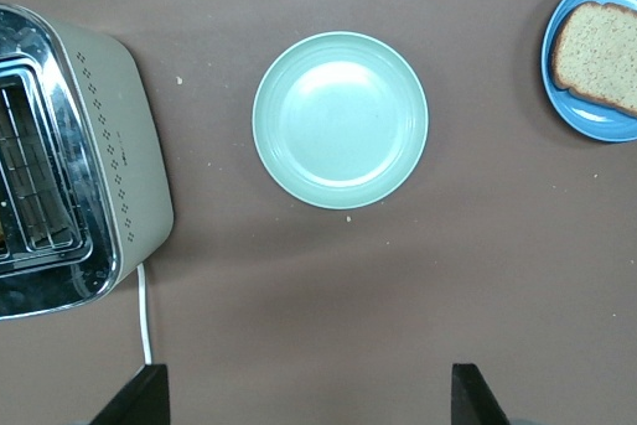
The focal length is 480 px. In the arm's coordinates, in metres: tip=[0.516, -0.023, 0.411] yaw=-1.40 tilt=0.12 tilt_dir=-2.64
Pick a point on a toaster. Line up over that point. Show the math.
Toaster: at (47, 93)
Going straight down, the gripper lands at: (319, 173)
Offset right in the picture ~ -0.205 m
Offset up in the picture ~ 0.099 m
Picture right, in the arm's axes = (cos(yaw), sin(yaw)) = (cos(-1.40), sin(-1.40)) = (0.170, -0.985)
Picture up, in the arm's axes = (-sin(yaw), cos(yaw)) = (0.985, 0.170)
Move = offset right * picture right + offset up * picture up = -0.205 * (0.170, -0.985) + 0.099 * (0.985, 0.170) = (0.063, 0.219) m
Goal = tip + move = (0.516, -0.023) + (0.063, 0.219) = (0.579, 0.196) m
Length of the move = sqrt(0.063**2 + 0.219**2) = 0.228 m
Lined up before moving (within 0.02 m)? 0.228 >= 0.02, so no
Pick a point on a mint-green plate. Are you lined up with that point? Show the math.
Mint-green plate: at (340, 107)
Going straight down, the gripper lands at: (319, 173)
Offset right in the picture ~ 0.028 m
Offset up in the picture ~ 0.077 m
Picture right, in the arm's axes = (cos(yaw), sin(yaw)) = (cos(-1.40), sin(-1.40)) = (0.170, -0.985)
Picture up, in the arm's axes = (-sin(yaw), cos(yaw)) = (0.985, 0.170)
Move = offset right * picture right + offset up * picture up = 0.028 * (0.170, -0.985) + 0.077 * (0.985, 0.170) = (0.081, -0.014) m
Goal = tip + move = (0.516, -0.023) + (0.081, -0.014) = (0.597, -0.037) m
Length of the move = sqrt(0.081**2 + (-0.014)**2) = 0.082 m
Lined up (within 0.02 m)? 0.082 >= 0.02, so no
